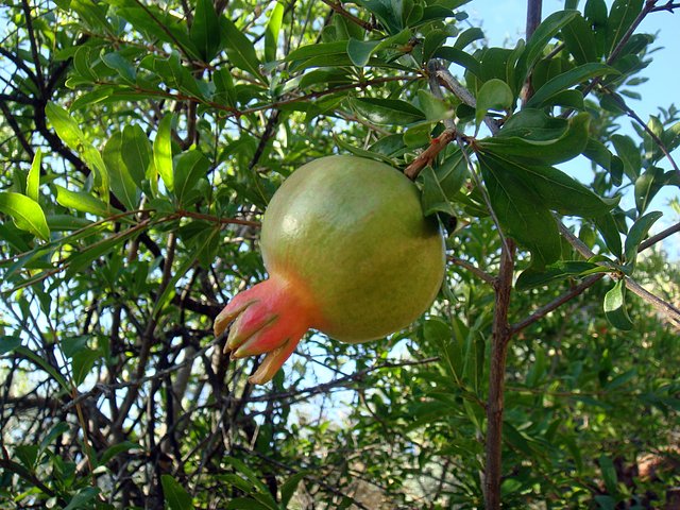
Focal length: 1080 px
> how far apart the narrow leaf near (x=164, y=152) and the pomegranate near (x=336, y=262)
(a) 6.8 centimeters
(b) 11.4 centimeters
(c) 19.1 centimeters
(c)
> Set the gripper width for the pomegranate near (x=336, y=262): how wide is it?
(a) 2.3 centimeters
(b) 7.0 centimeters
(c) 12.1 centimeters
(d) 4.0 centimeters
(b)
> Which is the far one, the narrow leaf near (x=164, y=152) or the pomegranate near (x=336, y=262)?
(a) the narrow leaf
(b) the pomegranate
(a)
